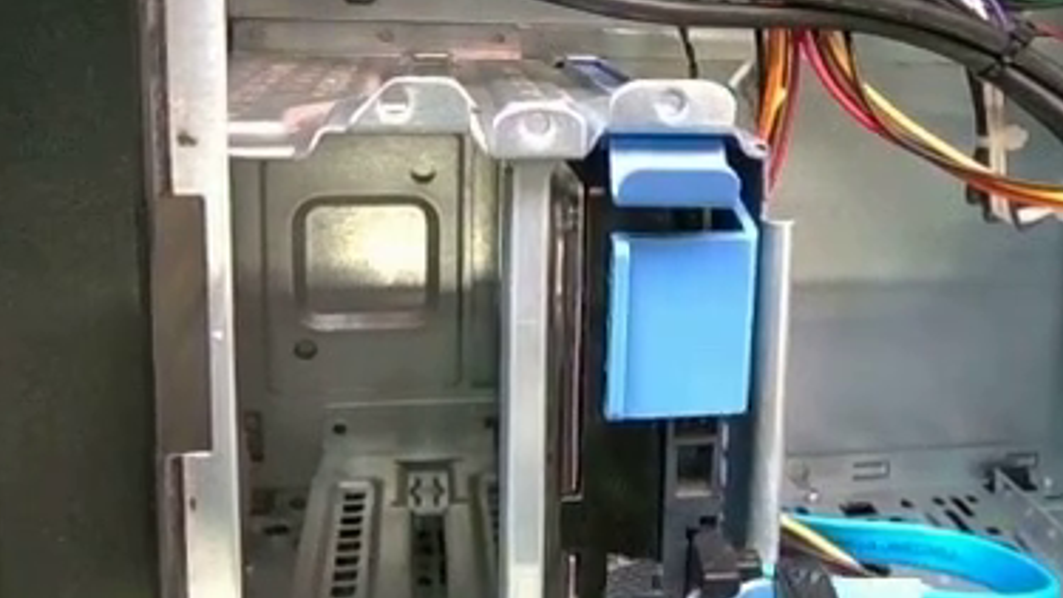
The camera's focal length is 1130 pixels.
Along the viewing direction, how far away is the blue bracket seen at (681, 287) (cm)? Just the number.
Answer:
15.6
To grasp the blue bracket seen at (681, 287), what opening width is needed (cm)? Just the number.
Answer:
2.1
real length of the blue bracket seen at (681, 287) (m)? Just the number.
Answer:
0.040
